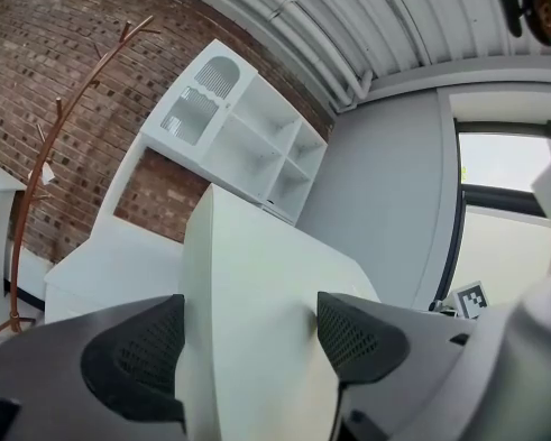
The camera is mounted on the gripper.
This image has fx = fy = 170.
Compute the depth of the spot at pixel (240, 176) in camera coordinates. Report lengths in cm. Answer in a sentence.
In this image, the depth of the spot at pixel (240, 176) is roughly 109cm.

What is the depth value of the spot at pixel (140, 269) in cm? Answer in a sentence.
From where the picture was taken, the spot at pixel (140, 269) is about 57cm away.

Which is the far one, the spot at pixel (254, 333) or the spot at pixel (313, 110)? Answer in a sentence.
Between the spot at pixel (254, 333) and the spot at pixel (313, 110), the object deeper in the scene is the spot at pixel (313, 110).

